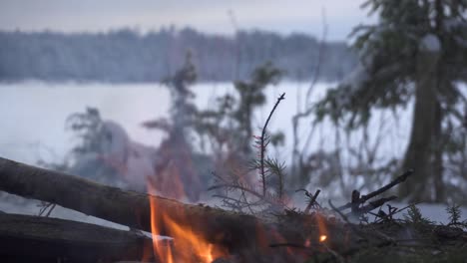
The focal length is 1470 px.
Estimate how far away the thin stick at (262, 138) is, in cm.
414.7
